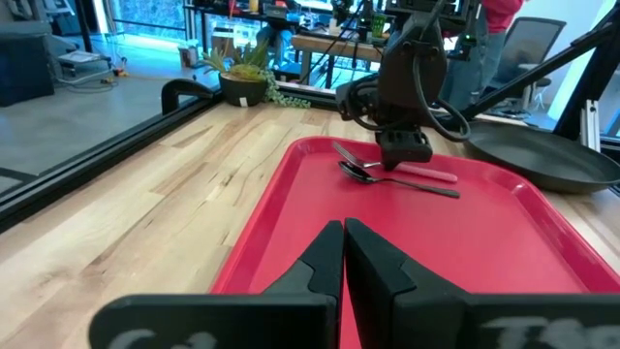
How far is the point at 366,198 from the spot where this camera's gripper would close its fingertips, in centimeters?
29.3

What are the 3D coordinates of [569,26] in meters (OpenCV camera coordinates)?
(2.342, -1.384, 2.841)

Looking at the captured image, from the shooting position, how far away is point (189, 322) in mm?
36

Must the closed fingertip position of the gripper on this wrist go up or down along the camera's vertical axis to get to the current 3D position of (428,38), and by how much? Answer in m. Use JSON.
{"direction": "up", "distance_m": 0.141}

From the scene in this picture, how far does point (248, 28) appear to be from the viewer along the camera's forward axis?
3525 mm

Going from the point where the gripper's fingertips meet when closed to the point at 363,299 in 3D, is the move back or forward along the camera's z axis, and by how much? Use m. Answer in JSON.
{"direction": "back", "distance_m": 0.030}

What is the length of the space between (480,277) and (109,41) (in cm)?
472.1

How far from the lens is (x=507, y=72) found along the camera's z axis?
2.92 metres

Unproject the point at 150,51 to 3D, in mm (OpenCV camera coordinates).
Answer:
(-2078, -1613, 3981)

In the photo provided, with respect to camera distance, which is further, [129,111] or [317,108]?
[129,111]

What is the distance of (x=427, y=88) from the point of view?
299 mm

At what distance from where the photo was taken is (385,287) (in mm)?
63

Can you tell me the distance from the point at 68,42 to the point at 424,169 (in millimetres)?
3804

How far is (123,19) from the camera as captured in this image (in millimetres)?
3885

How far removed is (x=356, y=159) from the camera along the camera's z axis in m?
0.47

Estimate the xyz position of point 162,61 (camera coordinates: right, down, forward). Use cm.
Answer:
(-180.4, -139.3, 372.8)

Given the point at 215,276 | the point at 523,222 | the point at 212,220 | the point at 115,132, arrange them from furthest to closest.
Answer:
the point at 115,132 > the point at 523,222 > the point at 212,220 > the point at 215,276

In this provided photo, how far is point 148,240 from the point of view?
0.29 metres

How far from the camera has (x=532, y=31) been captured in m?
2.67

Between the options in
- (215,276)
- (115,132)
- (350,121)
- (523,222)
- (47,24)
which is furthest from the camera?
(47,24)

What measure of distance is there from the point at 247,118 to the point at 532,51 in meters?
3.10

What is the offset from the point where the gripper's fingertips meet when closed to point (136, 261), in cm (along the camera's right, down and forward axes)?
(-16.3, 5.3, 15.9)

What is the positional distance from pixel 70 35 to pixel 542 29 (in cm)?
466.1

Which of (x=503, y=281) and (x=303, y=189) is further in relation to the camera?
(x=303, y=189)

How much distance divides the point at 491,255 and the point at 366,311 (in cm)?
30.8

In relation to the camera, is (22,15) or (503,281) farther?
(22,15)

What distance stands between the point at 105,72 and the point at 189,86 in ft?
10.36
